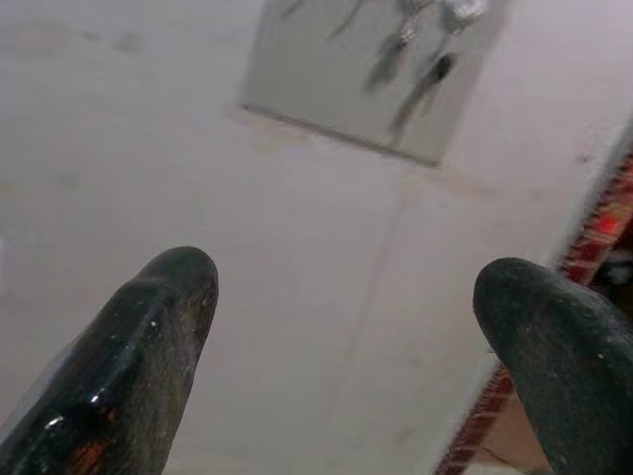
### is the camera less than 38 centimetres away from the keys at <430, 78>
no

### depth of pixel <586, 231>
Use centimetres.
69.6 centimetres

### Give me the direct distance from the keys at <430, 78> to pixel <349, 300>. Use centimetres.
35.3 centimetres

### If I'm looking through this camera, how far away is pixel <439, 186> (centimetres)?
62.4 centimetres

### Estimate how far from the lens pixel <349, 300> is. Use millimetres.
695 millimetres

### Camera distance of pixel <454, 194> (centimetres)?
63.5 centimetres

